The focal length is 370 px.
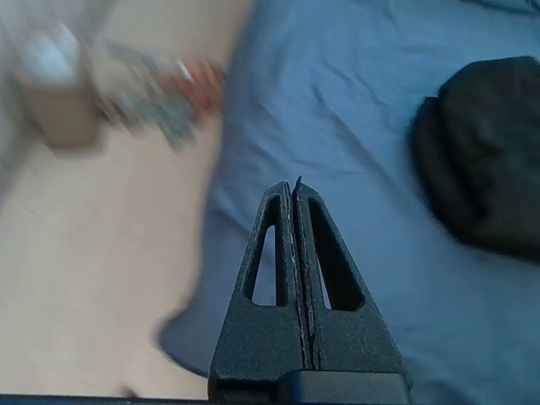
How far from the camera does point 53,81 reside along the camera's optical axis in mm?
1016

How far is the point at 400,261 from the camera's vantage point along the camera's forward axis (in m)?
0.502

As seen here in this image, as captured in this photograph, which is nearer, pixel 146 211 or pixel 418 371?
pixel 418 371

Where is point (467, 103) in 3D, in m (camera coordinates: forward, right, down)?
(0.595, 0.315, -0.159)

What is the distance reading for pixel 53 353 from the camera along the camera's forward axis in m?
0.942

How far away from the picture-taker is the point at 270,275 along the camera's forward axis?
1.470ft

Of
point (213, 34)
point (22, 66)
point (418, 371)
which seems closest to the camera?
point (418, 371)

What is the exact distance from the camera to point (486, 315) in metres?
0.487

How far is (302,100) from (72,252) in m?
0.854

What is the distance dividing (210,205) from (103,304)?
2.142 feet

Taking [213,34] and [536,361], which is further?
[213,34]

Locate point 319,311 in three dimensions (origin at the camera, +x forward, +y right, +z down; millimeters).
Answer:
(81, 11, 24)

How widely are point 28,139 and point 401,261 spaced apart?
1291 millimetres

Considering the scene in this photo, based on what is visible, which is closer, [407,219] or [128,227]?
[407,219]

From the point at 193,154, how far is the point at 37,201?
21.10 inches

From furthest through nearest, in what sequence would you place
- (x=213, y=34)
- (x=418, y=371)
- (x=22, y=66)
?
(x=213, y=34), (x=22, y=66), (x=418, y=371)

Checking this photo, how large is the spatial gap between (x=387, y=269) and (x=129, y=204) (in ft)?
3.117

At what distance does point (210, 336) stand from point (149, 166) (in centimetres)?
93.4

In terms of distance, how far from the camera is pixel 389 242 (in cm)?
51.3

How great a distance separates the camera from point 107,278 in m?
1.067

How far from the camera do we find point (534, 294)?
0.511 meters

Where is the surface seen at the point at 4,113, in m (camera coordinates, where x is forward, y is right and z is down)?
(1.108, -0.830, -0.277)

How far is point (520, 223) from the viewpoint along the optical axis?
0.513 metres
